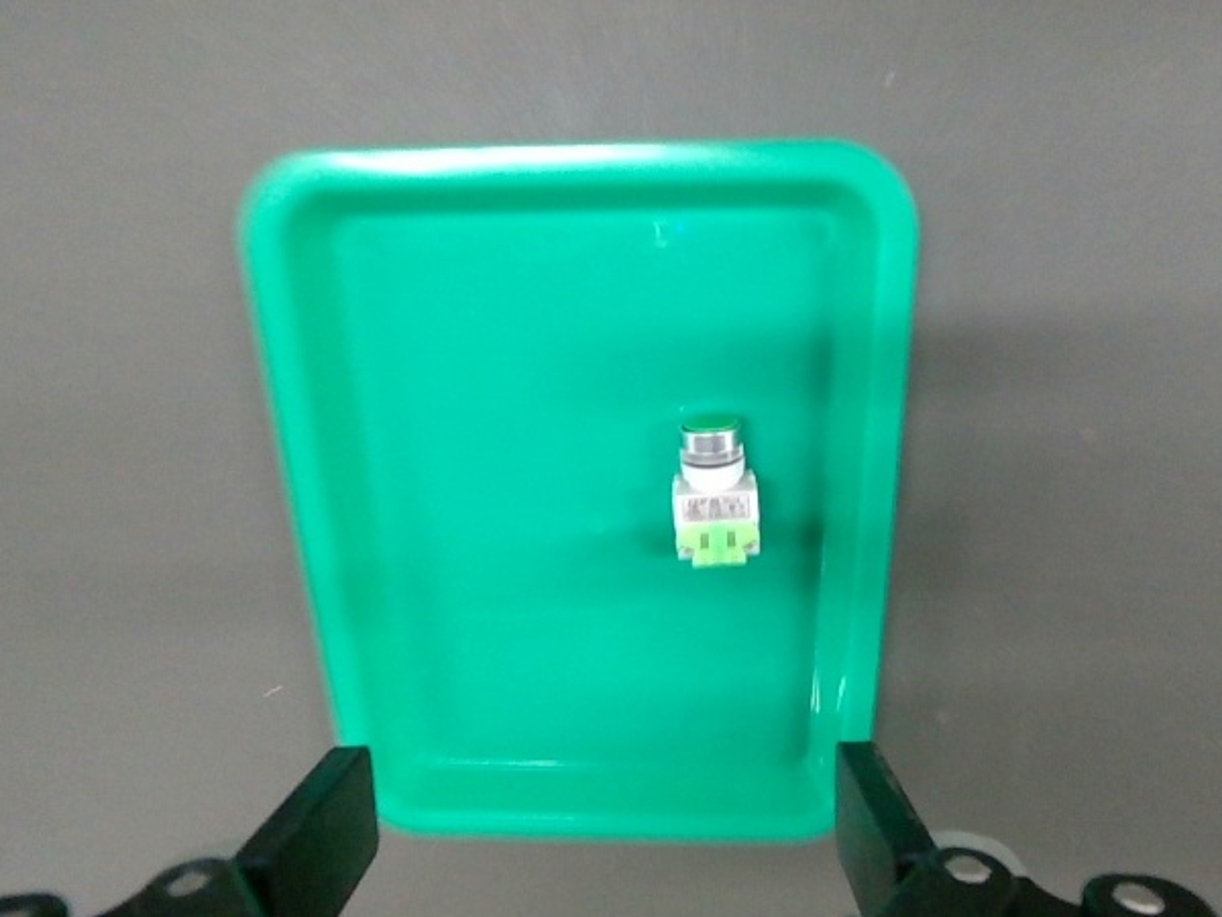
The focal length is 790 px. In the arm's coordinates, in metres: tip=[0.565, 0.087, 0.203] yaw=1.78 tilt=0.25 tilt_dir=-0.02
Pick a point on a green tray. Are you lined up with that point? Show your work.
Green tray: pixel (495, 327)
Going straight down, the gripper lands at: (660, 480)
Offset right in the image ≈ -0.071 m
Offset up in the image ≈ 0.072 m
Image right, in the arm's axes = (cos(yaw), sin(yaw)) = (cos(1.78), sin(1.78)) = (-0.208, 0.978)
Image up, in the arm's axes = (-sin(yaw), cos(yaw)) = (-0.978, -0.208)
Move = offset right × image right + offset up × image up = -0.071 × (-0.208, 0.978) + 0.072 × (-0.978, -0.208) = (-0.056, -0.084) m
Goal = tip + move = (0.565, 0.087) + (-0.056, -0.084) = (0.509, 0.003) m
Length of the move = √((-0.056)² + (-0.084)²) = 0.101 m
Lined up (within 0.02 m)? 0.101 ≥ 0.02, so no
